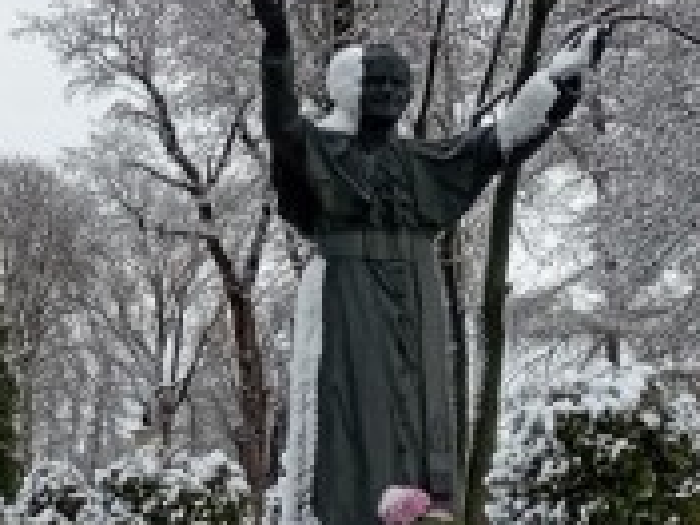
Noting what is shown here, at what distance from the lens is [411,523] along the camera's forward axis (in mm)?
6310

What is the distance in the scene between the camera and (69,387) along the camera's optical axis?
2512 inches

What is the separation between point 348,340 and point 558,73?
113 centimetres

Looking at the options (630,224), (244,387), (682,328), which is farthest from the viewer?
(244,387)

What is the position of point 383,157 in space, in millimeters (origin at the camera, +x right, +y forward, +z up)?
(108, 7049, 353)

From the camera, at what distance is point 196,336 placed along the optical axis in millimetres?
54315

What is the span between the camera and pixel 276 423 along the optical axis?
43999 millimetres

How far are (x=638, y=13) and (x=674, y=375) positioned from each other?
11081 millimetres

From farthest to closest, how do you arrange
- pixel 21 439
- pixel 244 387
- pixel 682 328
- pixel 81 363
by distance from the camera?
pixel 81 363 > pixel 21 439 > pixel 244 387 > pixel 682 328

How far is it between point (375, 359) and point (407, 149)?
2.47ft

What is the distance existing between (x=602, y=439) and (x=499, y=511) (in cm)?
78

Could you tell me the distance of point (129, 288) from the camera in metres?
55.6

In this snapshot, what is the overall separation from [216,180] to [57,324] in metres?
31.1

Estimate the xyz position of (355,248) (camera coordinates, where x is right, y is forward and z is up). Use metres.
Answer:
(0.02, 6.98, 0.05)

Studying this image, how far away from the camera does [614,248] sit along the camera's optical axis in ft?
53.5

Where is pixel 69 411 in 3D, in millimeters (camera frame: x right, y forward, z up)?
(-9143, 67582, -4900)

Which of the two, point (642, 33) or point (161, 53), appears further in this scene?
point (161, 53)

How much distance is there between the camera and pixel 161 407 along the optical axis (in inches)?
1907

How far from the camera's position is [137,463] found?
43.3 ft

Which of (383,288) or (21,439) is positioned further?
(21,439)

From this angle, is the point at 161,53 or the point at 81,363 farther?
the point at 81,363

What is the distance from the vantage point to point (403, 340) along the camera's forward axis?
690 cm

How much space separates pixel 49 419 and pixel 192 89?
131ft
